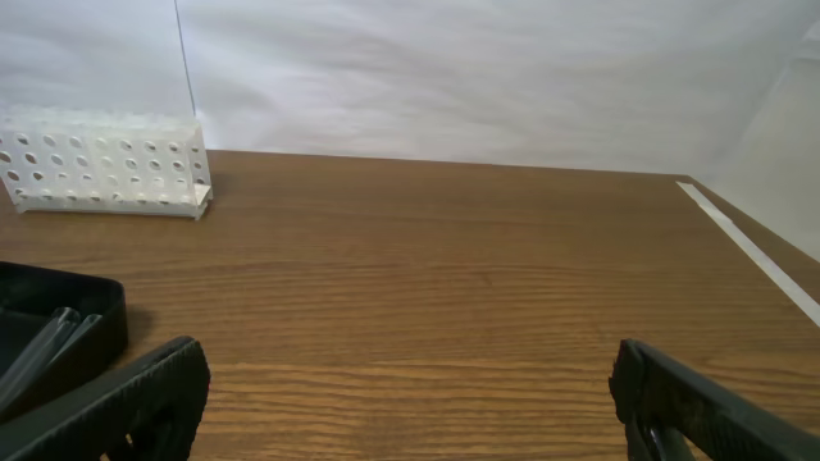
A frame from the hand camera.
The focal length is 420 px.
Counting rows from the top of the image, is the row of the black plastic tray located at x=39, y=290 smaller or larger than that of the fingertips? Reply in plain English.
The row number is smaller for the black plastic tray located at x=39, y=290.

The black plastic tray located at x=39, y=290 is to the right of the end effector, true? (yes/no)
No

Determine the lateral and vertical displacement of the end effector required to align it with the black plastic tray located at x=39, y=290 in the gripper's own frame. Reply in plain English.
Go 11.1 inches to the left and 4.4 inches down.

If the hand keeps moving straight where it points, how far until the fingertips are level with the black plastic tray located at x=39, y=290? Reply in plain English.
About 7.1 inches.

